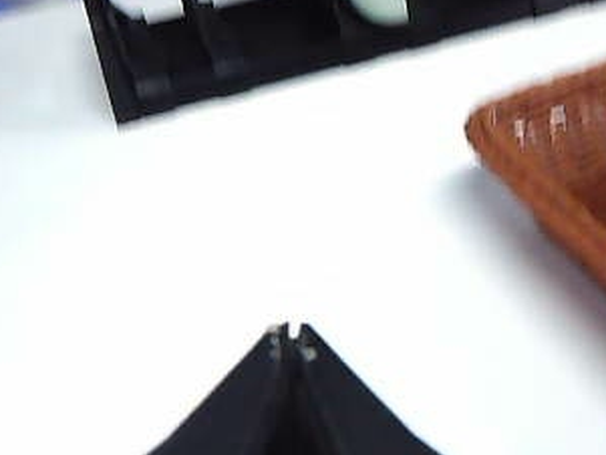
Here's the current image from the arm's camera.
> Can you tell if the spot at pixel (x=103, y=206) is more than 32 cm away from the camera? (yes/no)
Yes
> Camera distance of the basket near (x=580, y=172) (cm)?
49.3
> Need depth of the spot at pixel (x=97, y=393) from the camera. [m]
0.440
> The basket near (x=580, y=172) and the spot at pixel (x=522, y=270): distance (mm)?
66
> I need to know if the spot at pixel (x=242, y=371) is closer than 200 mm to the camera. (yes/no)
Yes
